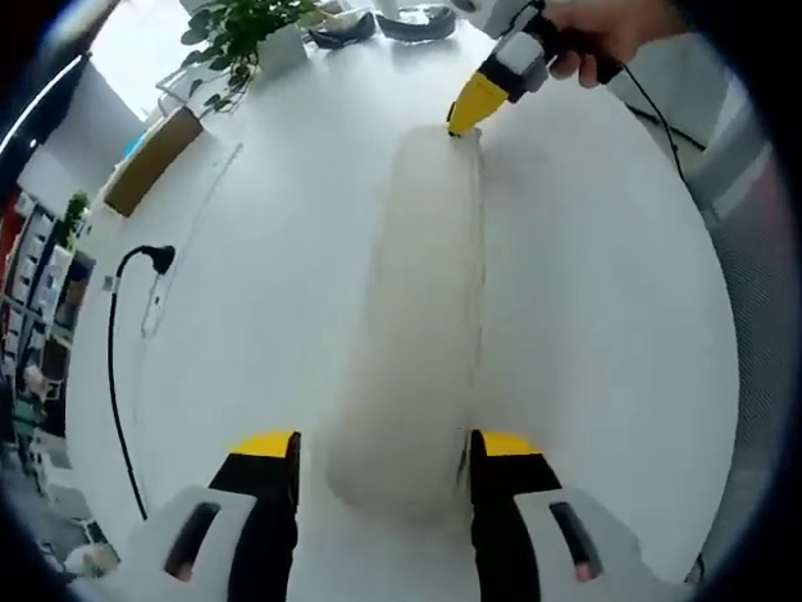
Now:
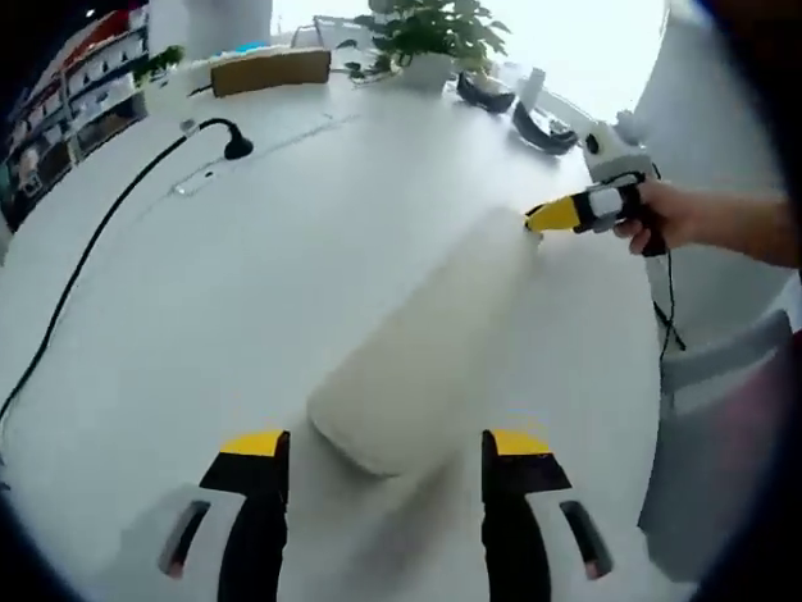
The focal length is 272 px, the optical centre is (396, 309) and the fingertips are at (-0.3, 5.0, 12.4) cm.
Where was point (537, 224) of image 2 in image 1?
[461, 125]
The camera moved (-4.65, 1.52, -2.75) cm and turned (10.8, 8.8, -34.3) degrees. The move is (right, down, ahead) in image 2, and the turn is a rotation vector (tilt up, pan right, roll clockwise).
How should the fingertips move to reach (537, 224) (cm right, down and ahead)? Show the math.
In image 1: (461, 125)
Lens distortion: too large to triangulate
Depth ≈ 21.3 cm
Right of the camera ≈ 12.7 cm
Down from the camera ≈ -7.6 cm
From the fingertips = (right, down, depth) - fingertips = (12.7, -7.6, 21.3) - (-0.3, 5.0, 12.4) = (13.0, -12.6, 8.9) cm
Between the fingers? no
